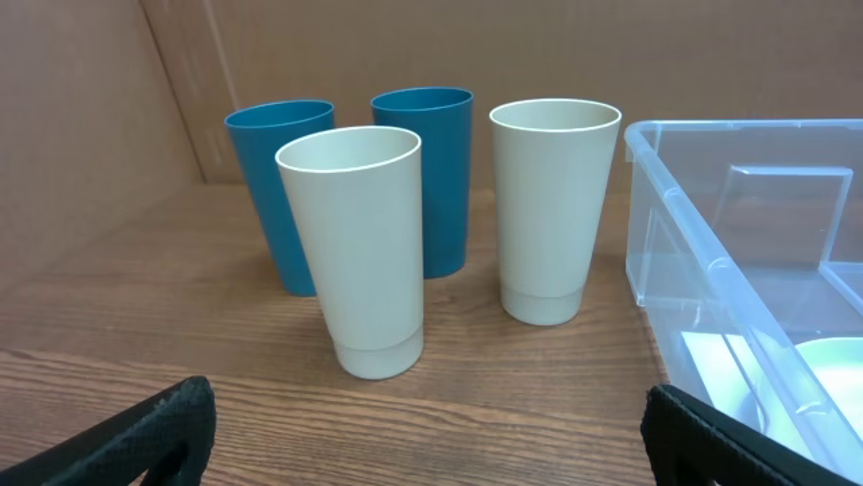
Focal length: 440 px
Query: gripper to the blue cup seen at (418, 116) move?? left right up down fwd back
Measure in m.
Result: 0.012 left, 0.010 up, 0.286 forward
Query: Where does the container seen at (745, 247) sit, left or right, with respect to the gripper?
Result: right
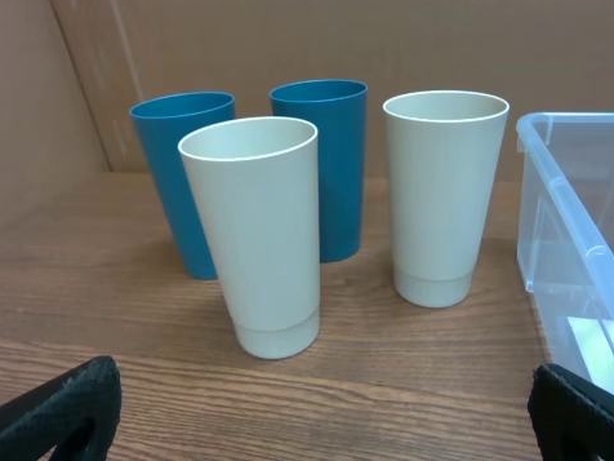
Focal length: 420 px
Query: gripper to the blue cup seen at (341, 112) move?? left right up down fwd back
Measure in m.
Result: 0.010 right, 0.005 up, 0.290 forward
